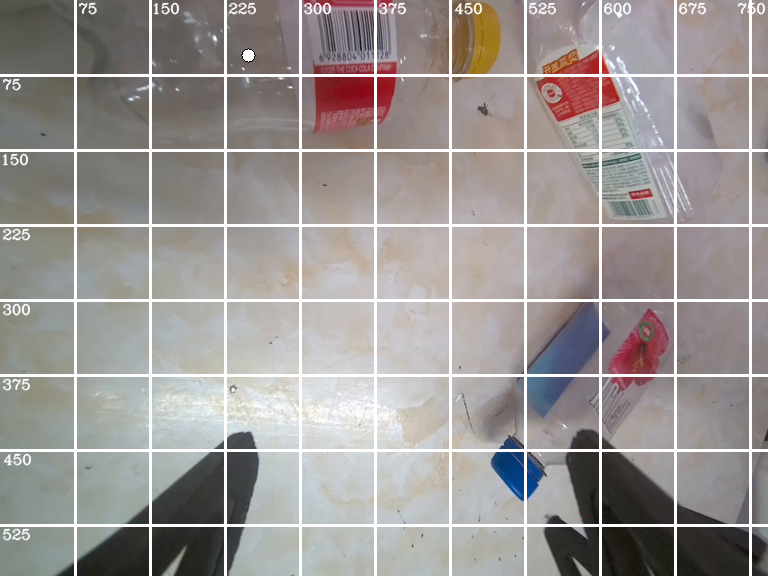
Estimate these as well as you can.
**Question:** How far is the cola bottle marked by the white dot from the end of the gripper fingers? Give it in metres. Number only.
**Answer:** 0.125

